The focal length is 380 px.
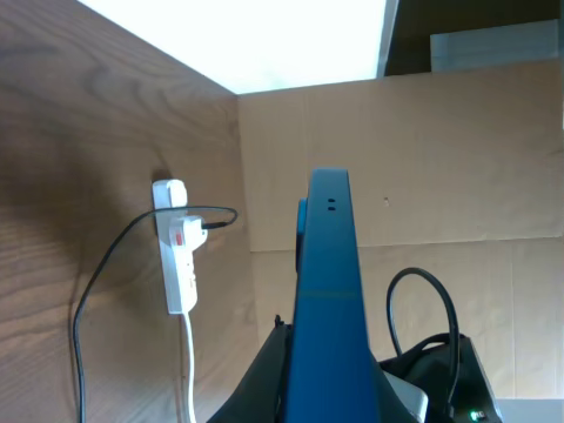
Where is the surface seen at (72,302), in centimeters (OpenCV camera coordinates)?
(-22.0, 9.6, 42.4)

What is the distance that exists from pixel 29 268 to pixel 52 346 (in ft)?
0.268

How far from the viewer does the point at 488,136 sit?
2.702 ft

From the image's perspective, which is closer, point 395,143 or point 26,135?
point 26,135

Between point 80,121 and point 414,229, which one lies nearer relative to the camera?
point 80,121

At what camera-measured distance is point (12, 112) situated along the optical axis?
37.1 centimetres

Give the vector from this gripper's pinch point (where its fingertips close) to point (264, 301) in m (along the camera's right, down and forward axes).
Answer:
(-0.052, 0.208, 0.944)

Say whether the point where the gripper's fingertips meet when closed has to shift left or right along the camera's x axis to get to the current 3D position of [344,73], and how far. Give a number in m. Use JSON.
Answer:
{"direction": "right", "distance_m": 0.134}

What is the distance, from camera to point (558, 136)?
0.784m

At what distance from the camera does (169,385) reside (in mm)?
595

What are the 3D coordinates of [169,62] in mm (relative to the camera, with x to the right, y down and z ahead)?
(-189, -253, 669)

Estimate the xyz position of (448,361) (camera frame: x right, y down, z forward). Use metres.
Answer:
(0.118, 0.107, 0.260)

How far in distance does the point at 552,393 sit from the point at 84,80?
1.125m

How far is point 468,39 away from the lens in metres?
2.729

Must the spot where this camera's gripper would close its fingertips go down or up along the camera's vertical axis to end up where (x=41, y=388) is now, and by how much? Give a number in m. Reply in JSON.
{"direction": "down", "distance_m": 0.133}

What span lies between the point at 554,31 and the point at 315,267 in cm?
345.9

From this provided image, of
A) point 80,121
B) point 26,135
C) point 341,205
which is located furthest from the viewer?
point 80,121

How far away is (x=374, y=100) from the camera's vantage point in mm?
884

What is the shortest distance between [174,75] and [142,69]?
0.104 m

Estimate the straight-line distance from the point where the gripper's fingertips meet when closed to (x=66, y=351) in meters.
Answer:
0.404

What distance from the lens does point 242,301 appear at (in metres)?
0.947

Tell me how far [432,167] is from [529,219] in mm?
250

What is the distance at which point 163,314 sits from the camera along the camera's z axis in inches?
23.44

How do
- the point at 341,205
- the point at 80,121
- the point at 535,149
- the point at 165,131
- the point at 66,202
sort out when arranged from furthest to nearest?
the point at 535,149, the point at 165,131, the point at 80,121, the point at 66,202, the point at 341,205

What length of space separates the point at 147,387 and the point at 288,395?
1.808ft

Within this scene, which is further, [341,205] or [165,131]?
[165,131]

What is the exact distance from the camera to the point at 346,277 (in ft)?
0.295
